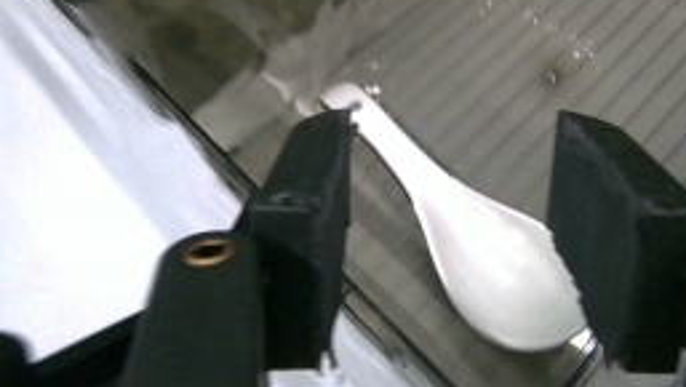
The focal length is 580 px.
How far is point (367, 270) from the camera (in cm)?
20.7
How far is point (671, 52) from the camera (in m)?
0.25
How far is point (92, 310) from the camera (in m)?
0.21
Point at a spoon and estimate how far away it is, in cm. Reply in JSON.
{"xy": [471, 246], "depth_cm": 19.2}
